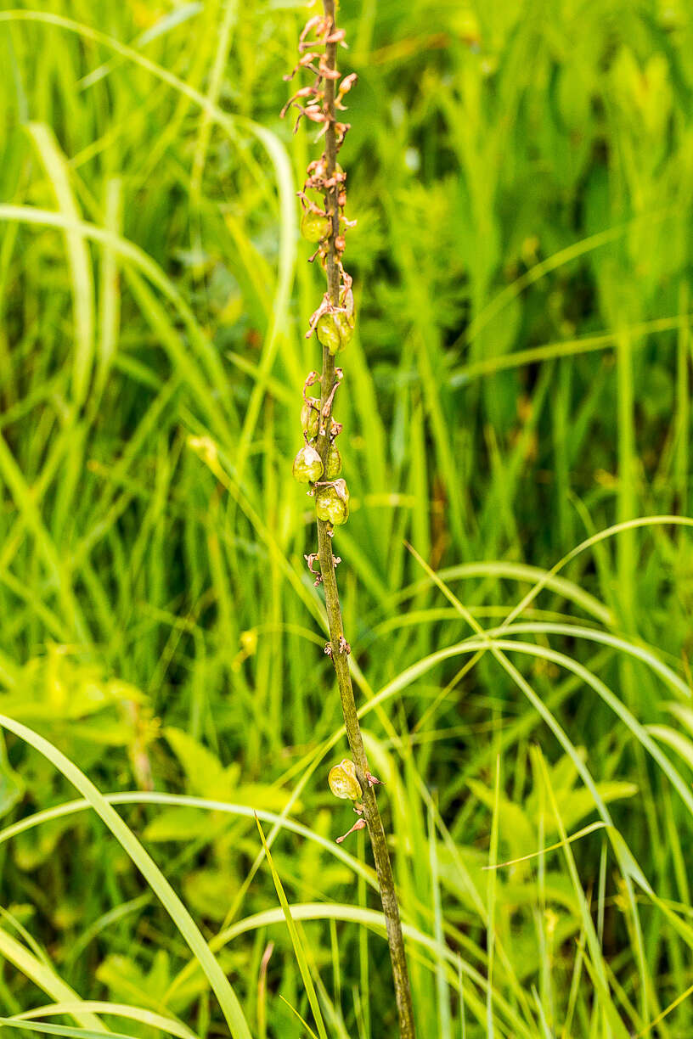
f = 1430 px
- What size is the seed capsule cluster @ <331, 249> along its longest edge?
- ~10.8 cm
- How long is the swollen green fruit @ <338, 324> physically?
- ~1.3 cm
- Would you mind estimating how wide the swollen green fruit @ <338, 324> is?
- ~0.7 cm
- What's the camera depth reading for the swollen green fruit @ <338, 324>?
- ~29.6 cm
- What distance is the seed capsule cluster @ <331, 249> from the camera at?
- ~29.5 cm
